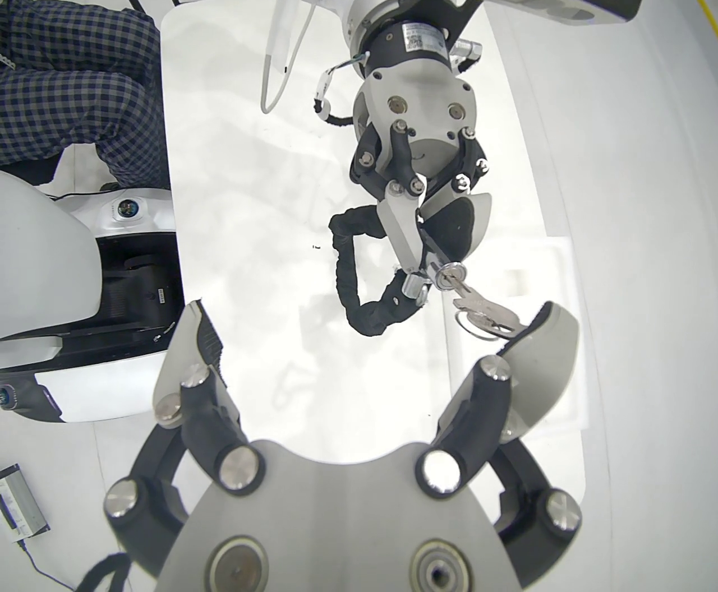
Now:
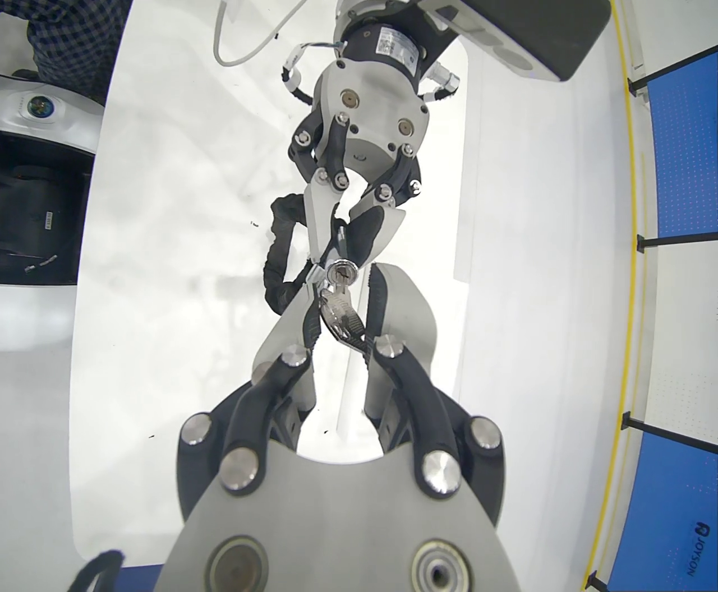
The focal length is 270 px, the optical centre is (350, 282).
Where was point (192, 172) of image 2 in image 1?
[254, 219]
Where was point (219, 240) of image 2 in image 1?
[293, 272]
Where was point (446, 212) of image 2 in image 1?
[513, 165]
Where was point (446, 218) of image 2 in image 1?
[515, 172]
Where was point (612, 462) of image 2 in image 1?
out of view
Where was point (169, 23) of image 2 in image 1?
[197, 99]
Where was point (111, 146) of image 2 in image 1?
[186, 220]
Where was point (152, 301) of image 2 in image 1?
[254, 342]
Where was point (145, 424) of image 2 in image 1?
hidden
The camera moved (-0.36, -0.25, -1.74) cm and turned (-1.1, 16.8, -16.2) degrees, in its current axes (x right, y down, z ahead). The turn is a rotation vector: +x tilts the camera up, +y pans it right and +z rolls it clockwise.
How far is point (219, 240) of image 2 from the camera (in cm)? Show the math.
Same point in image 1: (293, 272)
Lens distortion: small
Without the rotation = (293, 272) rotated by (1.1, -16.8, 16.2) degrees = (210, 236)
Shift in x = 210 − 219 = -9 px, too small to triangulate
Depth ≈ 39.0 cm
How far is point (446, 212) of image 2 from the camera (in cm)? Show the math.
Same point in image 1: (513, 165)
Lens distortion: small
Without the rotation = (513, 165) rotated by (1.1, -16.8, 16.2) degrees = (443, 208)
Shift in y = 208 − 212 = -4 px, too small to triangulate
Depth ≈ 53.5 cm
